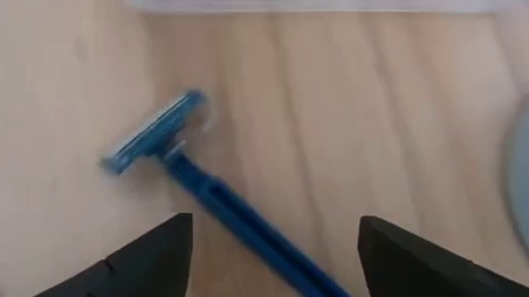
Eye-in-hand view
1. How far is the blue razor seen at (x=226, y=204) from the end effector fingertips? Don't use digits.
one inch
